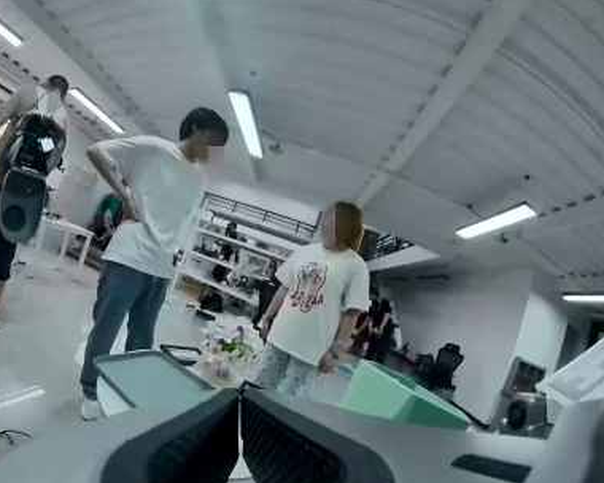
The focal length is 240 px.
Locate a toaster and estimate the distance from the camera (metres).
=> not in this picture
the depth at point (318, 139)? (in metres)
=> around 3.07 meters
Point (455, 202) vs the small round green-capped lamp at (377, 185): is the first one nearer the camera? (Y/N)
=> no small round green-capped lamp visible
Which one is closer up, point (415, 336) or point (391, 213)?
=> point (391, 213)
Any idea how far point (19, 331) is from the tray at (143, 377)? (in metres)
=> around 1.68 meters
